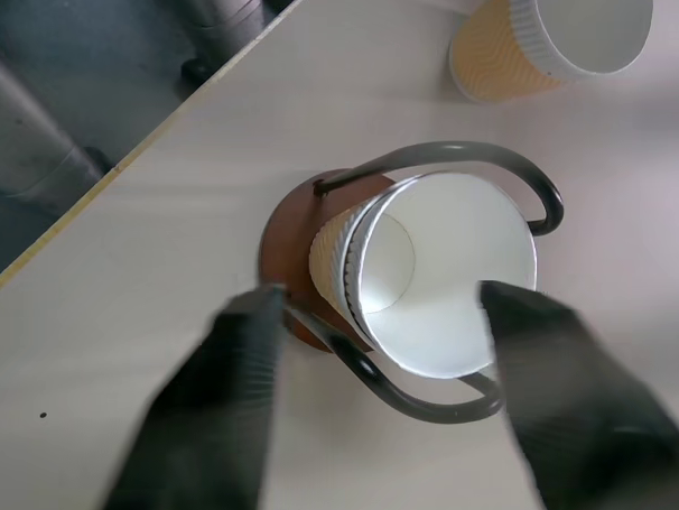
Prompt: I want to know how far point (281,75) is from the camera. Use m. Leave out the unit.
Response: 0.240

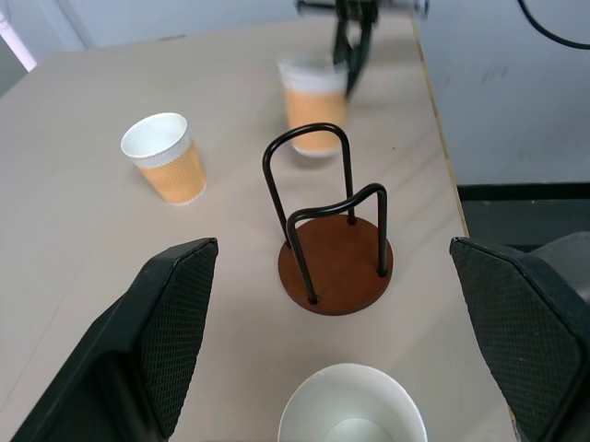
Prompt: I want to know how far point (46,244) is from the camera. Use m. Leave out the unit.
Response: 0.416

